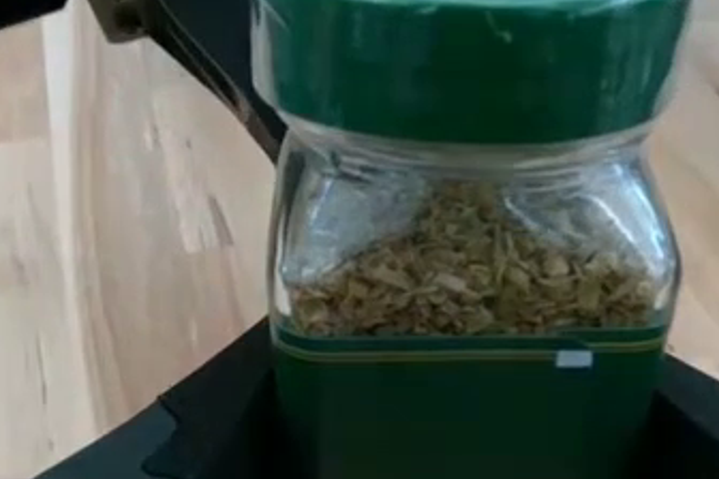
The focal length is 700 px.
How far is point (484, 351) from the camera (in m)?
0.068
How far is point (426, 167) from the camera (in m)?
0.064
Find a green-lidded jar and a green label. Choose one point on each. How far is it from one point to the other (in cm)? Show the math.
Green-lidded jar: at (465, 45), depth ≈ 5.6 cm
Green label: at (465, 437), depth ≈ 7.2 cm
Offset across the image ≈ 3.7 cm
Depth offset = 7.2 − 5.6 = 1.6 cm
Straight-line distance = √(offset across the image² + depth offset²) = √(3.7² + 1.6²) = 4.0 cm
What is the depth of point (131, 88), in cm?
32.0
